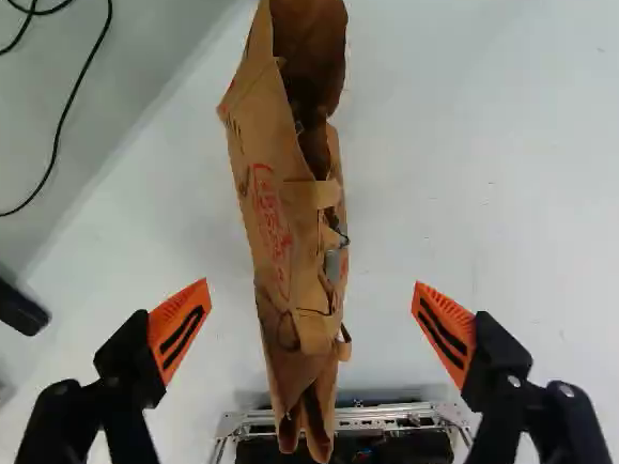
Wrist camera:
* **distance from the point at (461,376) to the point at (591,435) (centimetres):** 5
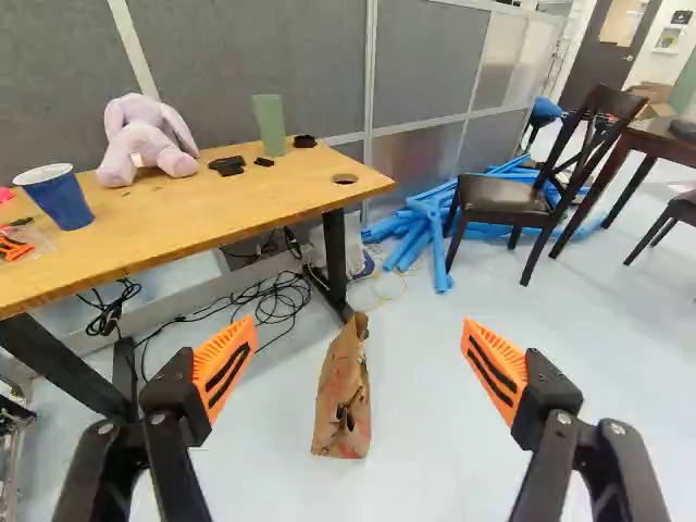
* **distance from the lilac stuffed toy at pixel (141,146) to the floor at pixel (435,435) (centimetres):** 124
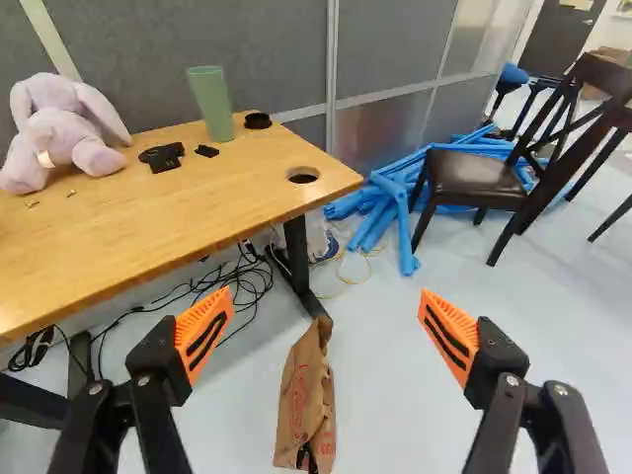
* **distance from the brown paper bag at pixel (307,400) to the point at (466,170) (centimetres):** 116
